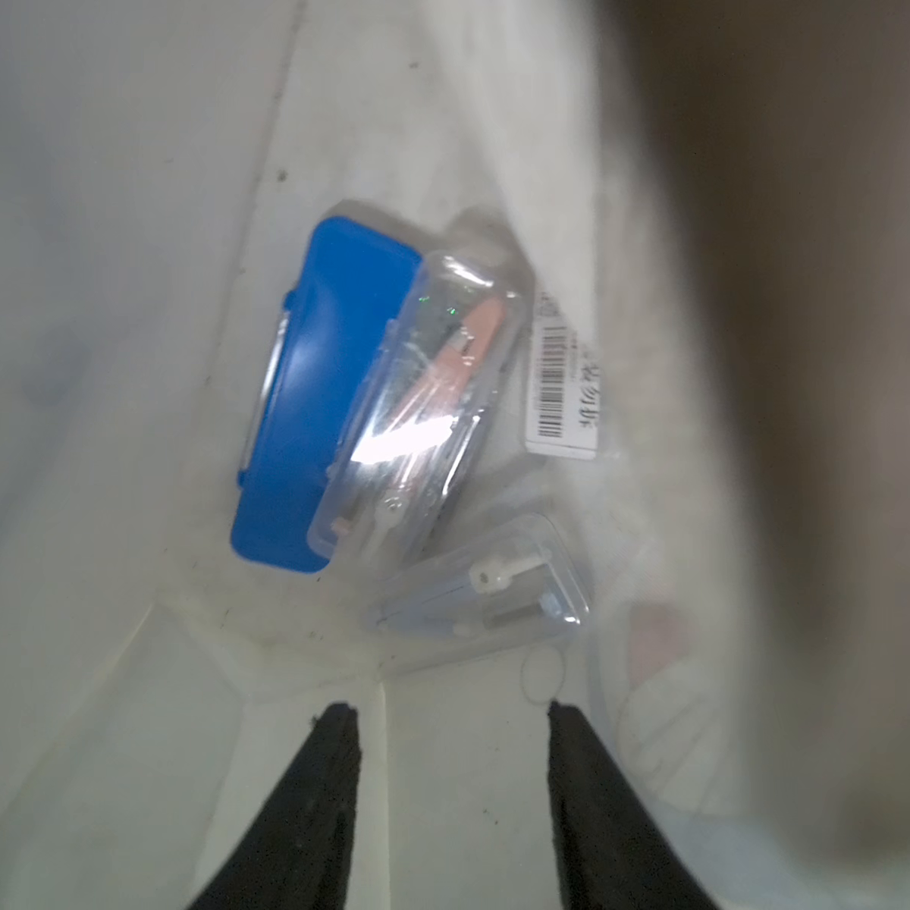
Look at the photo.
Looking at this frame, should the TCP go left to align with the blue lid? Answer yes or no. Yes.
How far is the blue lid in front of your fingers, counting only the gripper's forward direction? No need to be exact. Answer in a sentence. I'd say 14cm.
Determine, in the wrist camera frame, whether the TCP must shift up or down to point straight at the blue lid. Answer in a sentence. Shift up.
